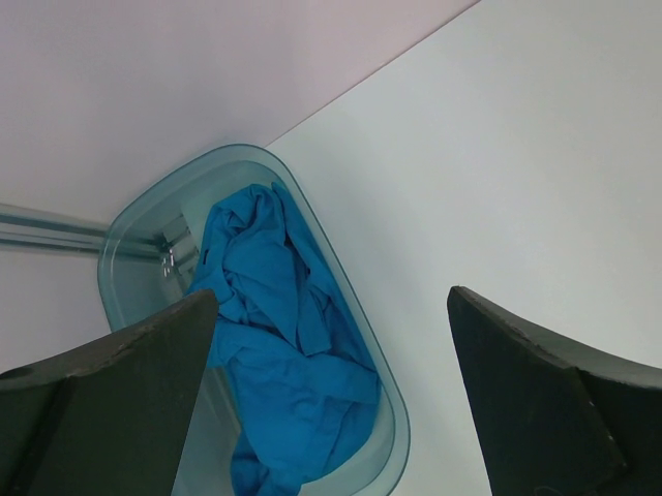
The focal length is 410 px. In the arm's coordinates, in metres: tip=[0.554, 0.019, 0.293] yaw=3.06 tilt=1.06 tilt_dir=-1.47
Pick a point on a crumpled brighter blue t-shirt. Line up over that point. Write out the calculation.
Crumpled brighter blue t-shirt: at (284, 352)
Spot straight below the gripper: (420, 306)
Gap right in the image ≈ -0.131 m
Gap up in the image ≈ -0.045 m
Image right, in the arm's axes = (cos(yaw), sin(yaw)) = (cos(3.06), sin(3.06)) = (-0.997, 0.082)
Image up, in the arm's axes = (-sin(yaw), cos(yaw)) = (-0.082, -0.997)
Move = gap right × image right + gap up × image up = -0.131 × (-0.997, 0.082) + (-0.045) × (-0.082, -0.997) = (0.134, 0.034) m
Goal = tip + move = (0.554, 0.019) + (0.134, 0.034) = (0.688, 0.053) m
Distance to move = √(0.134² + 0.034²) = 0.138 m
Already lined up (within 0.02 m)? 0.138 ≥ 0.02, so no
